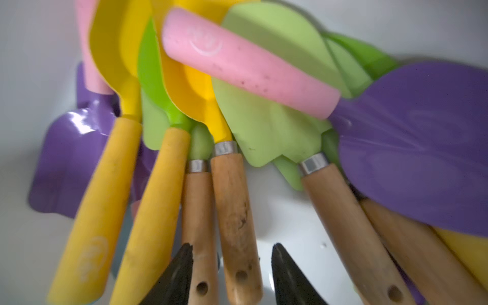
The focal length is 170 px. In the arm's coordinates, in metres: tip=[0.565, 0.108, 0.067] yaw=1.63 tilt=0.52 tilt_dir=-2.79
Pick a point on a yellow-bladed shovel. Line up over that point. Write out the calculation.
Yellow-bladed shovel: at (232, 201)
Spot straight below the gripper: (236, 251)
Error right in the image ≈ -0.001 m
Error up in the image ≈ 0.026 m
Image right, in the arm's axes = (cos(yaw), sin(yaw)) = (cos(1.63), sin(1.63)) = (-0.059, 0.998)
Image up, in the arm's axes = (-sin(yaw), cos(yaw)) = (-0.998, -0.059)
Move = error right × image right + error up × image up = -0.001 × (-0.059, 0.998) + 0.026 × (-0.998, -0.059) = (-0.026, -0.003) m
Target = tip + move = (0.565, 0.108) + (-0.026, -0.003) = (0.539, 0.105) m
Distance to move = √((-0.026)² + (-0.003)²) = 0.026 m
Lined up before the move (within 0.02 m)? 0.026 ≥ 0.02, so no
